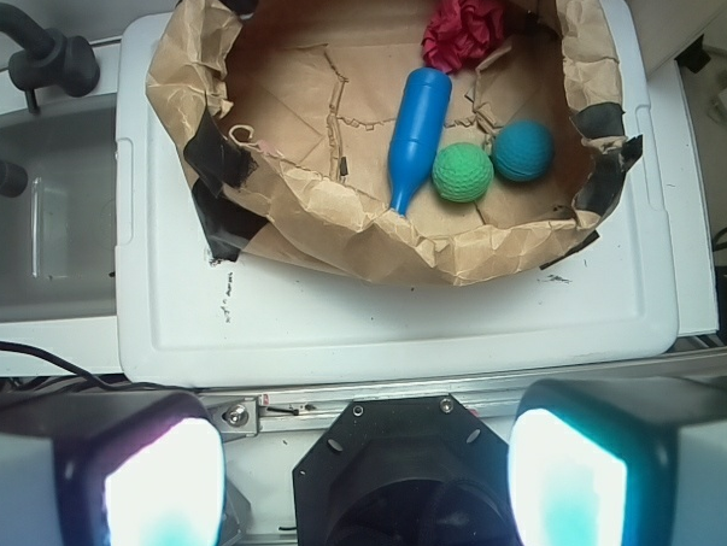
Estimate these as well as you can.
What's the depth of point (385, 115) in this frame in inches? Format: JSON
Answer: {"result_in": 11.9}
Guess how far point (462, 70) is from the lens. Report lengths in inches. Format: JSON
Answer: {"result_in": 11.9}
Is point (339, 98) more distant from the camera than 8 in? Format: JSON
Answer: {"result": true}
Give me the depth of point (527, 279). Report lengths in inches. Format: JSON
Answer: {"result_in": 12.2}
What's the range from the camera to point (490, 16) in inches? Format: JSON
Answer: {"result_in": 11.0}
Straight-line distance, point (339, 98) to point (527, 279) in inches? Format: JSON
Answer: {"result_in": 8.0}
